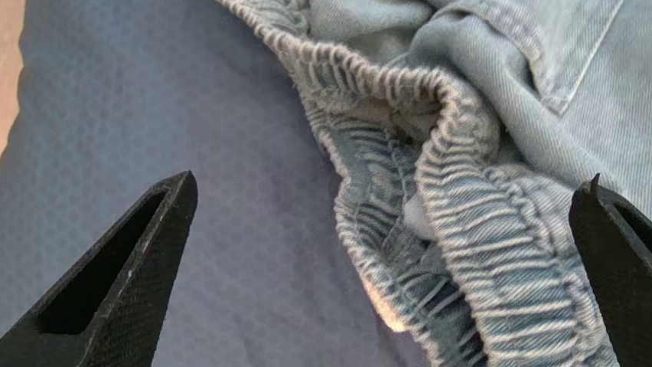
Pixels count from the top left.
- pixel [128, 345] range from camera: 8.6 cm
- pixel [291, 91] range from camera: 26.4 cm
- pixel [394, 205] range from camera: 22.3 cm
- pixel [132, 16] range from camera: 27.4 cm
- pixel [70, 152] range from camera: 26.1 cm
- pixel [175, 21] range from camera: 27.3 cm
